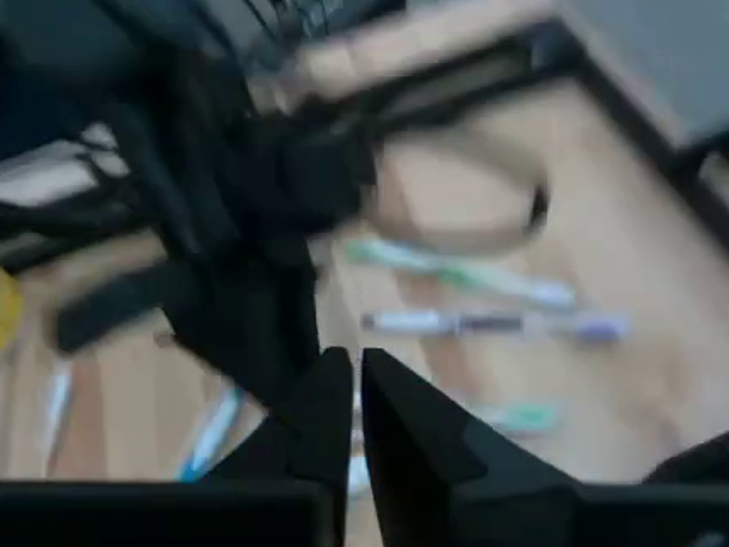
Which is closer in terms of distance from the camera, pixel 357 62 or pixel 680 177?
pixel 680 177

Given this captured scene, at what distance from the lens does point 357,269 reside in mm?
473

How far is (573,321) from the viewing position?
0.416 m

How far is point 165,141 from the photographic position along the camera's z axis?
216 mm

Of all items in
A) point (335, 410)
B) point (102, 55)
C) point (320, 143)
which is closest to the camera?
point (335, 410)

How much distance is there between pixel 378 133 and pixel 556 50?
185mm

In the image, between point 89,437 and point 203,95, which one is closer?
point 203,95

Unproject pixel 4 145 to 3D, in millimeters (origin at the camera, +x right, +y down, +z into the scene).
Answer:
(-810, -289, 1151)

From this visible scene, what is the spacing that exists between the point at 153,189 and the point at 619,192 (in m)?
0.387

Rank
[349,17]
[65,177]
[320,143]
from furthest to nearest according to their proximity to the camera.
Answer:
1. [349,17]
2. [65,177]
3. [320,143]

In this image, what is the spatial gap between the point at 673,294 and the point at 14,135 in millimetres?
1298

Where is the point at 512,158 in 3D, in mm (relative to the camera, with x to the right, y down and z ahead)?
(130, -102, 510)

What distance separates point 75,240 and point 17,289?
73 millimetres

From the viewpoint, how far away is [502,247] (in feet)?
1.519

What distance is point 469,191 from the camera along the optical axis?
49.8 centimetres

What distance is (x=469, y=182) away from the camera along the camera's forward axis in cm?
50.4

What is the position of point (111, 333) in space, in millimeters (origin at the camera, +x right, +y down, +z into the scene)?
(-87, 21, 181)

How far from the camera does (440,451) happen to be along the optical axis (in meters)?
0.067

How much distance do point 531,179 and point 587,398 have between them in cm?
19.7

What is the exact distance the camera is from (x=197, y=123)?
0.214 m

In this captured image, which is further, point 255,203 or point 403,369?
point 255,203

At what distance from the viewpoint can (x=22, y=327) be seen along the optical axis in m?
0.493

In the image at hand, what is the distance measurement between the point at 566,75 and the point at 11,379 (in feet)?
1.942
